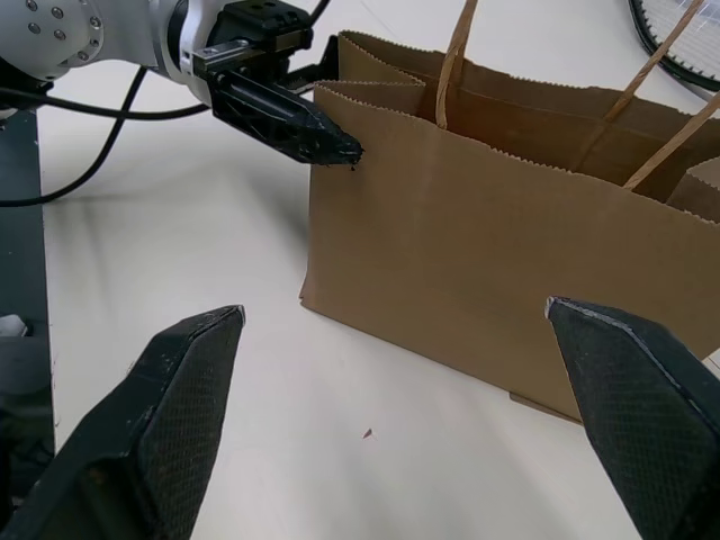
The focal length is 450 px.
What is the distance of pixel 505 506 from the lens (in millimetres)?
232

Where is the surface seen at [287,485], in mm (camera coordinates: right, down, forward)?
(-35, 114, 232)

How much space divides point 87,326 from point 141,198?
10.5 cm

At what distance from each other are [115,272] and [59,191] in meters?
0.085

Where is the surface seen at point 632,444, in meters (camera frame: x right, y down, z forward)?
(0.045, 0.028, 0.071)

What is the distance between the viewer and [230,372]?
94mm

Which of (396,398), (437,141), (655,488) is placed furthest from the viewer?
(396,398)

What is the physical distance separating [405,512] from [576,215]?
0.554ft

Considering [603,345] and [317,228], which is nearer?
[603,345]

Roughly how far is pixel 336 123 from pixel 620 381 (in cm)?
15.5

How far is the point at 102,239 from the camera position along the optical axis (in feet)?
1.028

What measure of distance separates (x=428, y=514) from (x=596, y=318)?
18.7cm

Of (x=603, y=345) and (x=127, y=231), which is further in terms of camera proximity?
(x=127, y=231)

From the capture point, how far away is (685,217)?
16.1 centimetres

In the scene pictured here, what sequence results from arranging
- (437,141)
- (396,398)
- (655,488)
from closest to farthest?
(655,488), (437,141), (396,398)

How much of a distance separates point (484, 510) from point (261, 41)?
0.260 metres

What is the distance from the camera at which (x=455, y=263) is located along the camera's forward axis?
0.713ft

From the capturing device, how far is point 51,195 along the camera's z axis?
32.3 centimetres

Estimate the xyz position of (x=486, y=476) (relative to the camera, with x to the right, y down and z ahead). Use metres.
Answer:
(0.072, 0.113, 0.241)

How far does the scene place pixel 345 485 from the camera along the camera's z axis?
0.770 ft

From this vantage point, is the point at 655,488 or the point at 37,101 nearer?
the point at 655,488

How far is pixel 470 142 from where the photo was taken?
0.176 metres

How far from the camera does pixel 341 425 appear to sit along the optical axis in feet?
0.832
